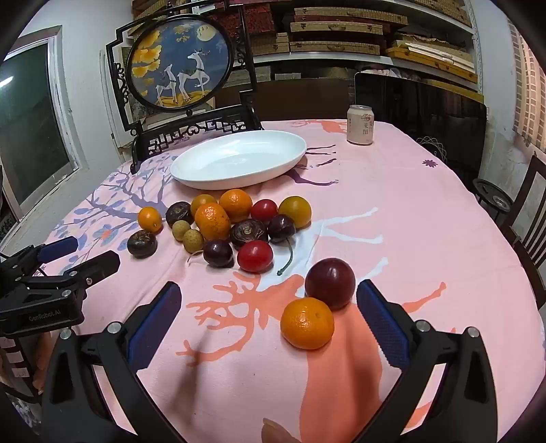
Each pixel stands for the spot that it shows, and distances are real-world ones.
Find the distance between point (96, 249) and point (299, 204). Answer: About 31.3 centimetres
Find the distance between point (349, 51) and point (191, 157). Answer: About 112.5 centimetres
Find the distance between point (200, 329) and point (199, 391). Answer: About 5.4 centimetres
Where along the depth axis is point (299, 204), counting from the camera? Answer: About 22.5 centimetres
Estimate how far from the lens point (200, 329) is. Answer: About 15.0 centimetres
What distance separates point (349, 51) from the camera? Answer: About 84.0 centimetres
